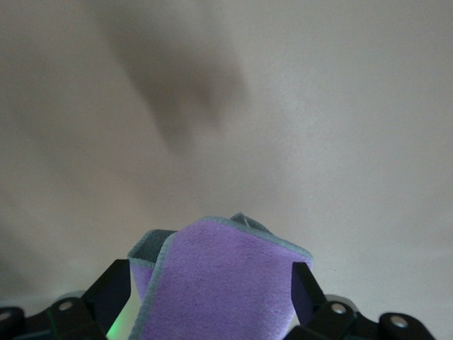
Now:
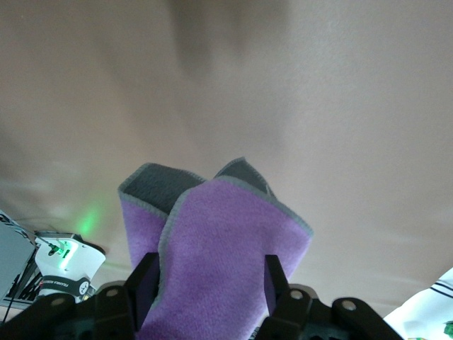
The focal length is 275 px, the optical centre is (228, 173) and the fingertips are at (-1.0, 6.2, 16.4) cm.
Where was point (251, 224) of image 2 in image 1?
[239, 257]
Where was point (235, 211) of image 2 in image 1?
[222, 247]
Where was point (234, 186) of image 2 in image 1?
[218, 224]
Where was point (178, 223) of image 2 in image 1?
[167, 266]
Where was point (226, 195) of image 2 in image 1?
[212, 233]
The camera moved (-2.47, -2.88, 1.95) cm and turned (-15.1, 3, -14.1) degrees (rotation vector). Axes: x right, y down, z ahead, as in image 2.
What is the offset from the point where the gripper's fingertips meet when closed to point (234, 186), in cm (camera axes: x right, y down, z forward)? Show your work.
Same point in image 1: (218, 224)
Lens distortion: small
With the camera's turn undone = (218, 224) rotated by (15.1, -3, 14.1) degrees = (201, 146)
Disparity in y = 146 - 186 = -40 px
Pixels from centre = 146 - 173 = -27 px
Depth = (focal length × move down - pixels from centre × move ahead) / disparity = (275 × (-2.88) - (-27) × 1.95) / (-40) = (-792 - (-52.65)) / (-40) = -739.35 / (-40) = 18.5 cm
Right of the camera = (x - centre x) × depth / focal length = (234 - 228) × 18.5 / 275 = 0.4 cm
Down from the camera = (y - centre y) × depth / focal length = (186 - 173) × 18.5 / 275 = 0.9 cm
Offset = (right, down, depth) - fingertips = (0.4, 0.9, 18.5) - (-1.0, 6.2, 16.4) = (1.4, -5.3, 2.1) cm
If I closed now, would that point be between the fingertips? no
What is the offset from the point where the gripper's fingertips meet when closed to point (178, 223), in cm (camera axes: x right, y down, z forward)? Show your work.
Same point in image 1: (167, 266)
Lens distortion: small
With the camera's turn undone = (167, 266) rotated by (15.1, -3, 14.1) degrees = (143, 173)
Disparity in y = 173 - 223 = -50 px
Pixels from centre = 173 - 173 = 0 px
Depth = (focal length × move down - pixels from centre × move ahead) / disparity = (275 × (-2.88) - 0 × 1.95) / (-50) = (-792 - 0) / (-50) = -792 / (-50) = 15.8 cm
Right of the camera = (x - centre x) × depth / focal length = (178 - 228) × 15.8 / 275 = -2.9 cm
Down from the camera = (y - centre y) × depth / focal length = (223 - 173) × 15.8 / 275 = 2.9 cm
Offset = (right, down, depth) - fingertips = (-2.9, 2.9, 15.8) - (-1.0, 6.2, 16.4) = (-1.9, -3.3, -0.6) cm
If I closed now, would that point be between the fingertips? no
